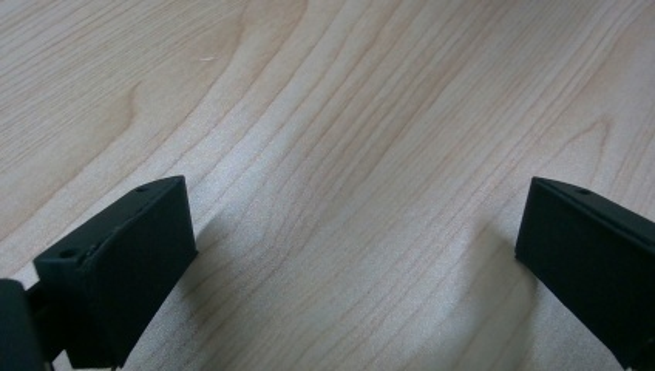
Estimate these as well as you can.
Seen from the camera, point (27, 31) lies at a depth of five inches.
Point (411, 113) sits five inches from the camera.
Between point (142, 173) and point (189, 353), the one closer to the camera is point (189, 353).
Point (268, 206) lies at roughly four inches from the camera.
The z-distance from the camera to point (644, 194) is four inches.
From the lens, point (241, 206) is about four inches away.
